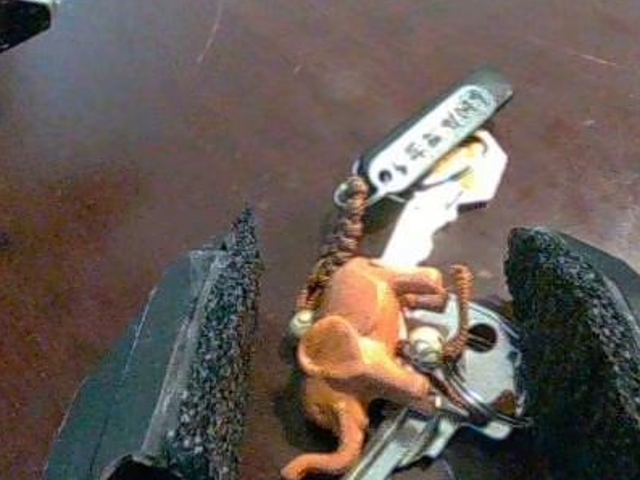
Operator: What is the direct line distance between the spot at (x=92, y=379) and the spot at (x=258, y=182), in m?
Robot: 0.074
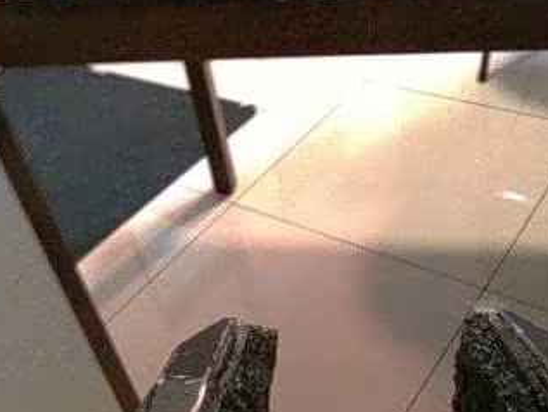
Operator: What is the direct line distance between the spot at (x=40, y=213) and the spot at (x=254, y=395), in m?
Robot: 0.715
